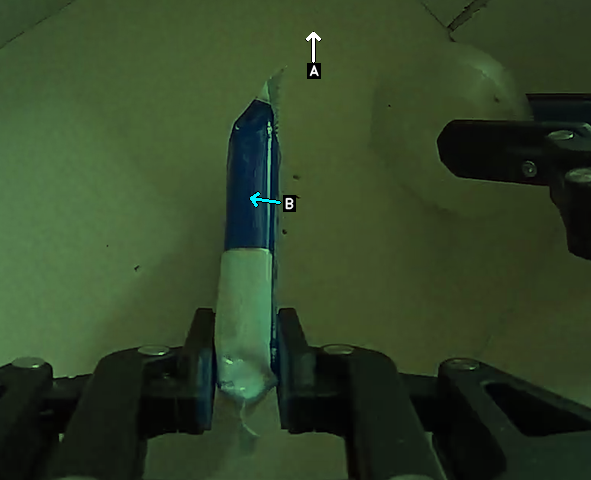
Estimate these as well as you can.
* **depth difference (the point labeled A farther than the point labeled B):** 7.6 centimeters.
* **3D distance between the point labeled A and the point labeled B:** 10.6 centimeters.
